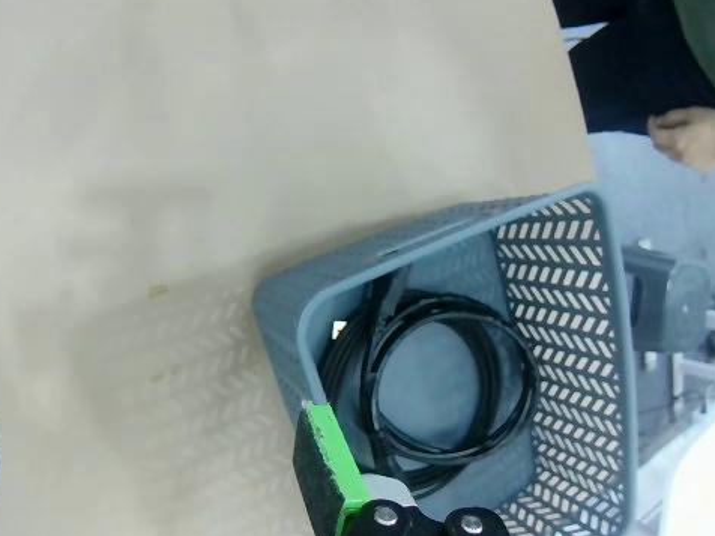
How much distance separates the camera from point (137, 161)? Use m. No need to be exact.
about 0.32 m
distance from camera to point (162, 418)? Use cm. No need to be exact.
about 35 cm
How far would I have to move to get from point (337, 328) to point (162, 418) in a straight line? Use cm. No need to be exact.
about 14 cm
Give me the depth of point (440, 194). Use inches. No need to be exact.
about 16 in
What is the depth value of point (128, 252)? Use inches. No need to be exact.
about 13 in
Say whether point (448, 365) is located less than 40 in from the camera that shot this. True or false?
true
